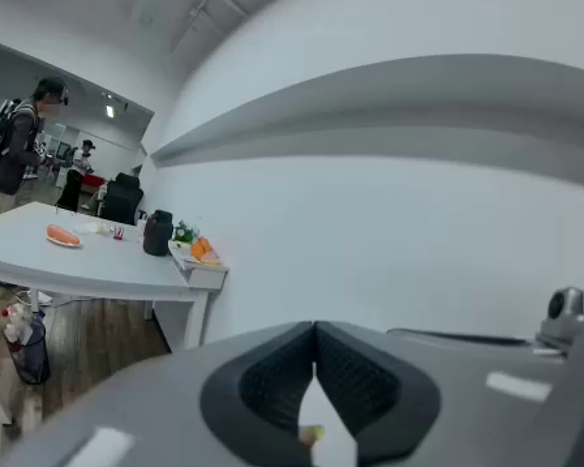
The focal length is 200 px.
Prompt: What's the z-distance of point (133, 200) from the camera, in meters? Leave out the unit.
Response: 2.245

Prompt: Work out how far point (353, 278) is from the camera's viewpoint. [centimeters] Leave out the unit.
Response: 46.2

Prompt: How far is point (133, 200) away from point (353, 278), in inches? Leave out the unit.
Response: 115.6

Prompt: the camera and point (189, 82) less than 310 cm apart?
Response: Yes

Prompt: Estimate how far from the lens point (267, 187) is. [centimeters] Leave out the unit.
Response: 73.5

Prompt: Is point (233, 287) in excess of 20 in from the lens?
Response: Yes

